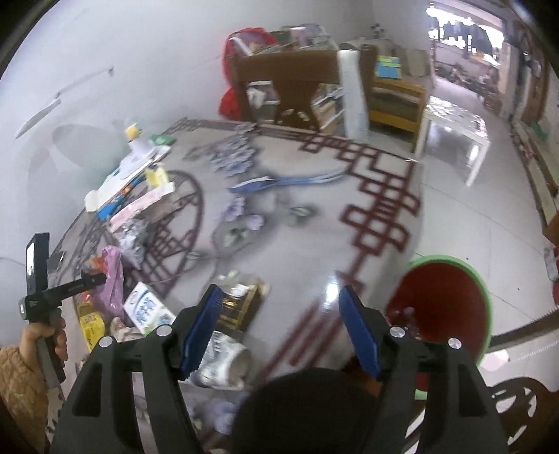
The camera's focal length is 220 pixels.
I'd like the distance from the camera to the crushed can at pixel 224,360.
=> 0.167m from the camera.
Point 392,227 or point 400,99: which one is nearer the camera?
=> Point 392,227 is nearer the lens.
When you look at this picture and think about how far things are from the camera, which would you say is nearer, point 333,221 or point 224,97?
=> Point 333,221 is nearer.
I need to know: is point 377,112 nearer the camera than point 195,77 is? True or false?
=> False
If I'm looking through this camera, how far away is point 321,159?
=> 0.384m or so.
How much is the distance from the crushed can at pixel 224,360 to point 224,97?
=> ~1.069m
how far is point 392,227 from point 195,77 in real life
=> It's about 0.968m.
